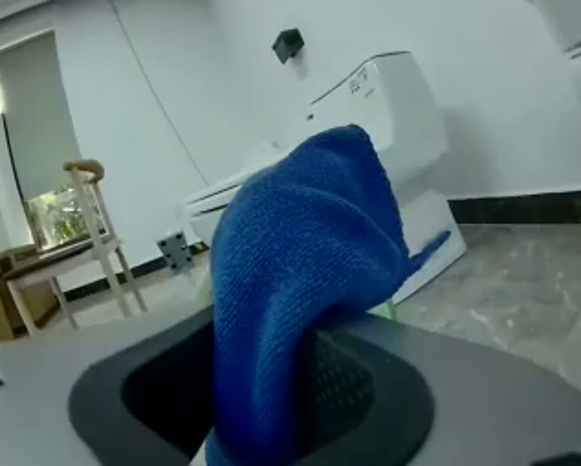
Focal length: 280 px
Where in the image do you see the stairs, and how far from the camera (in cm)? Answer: not visible
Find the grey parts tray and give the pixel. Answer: not found
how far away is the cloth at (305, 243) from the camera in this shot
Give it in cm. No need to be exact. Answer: 9 cm
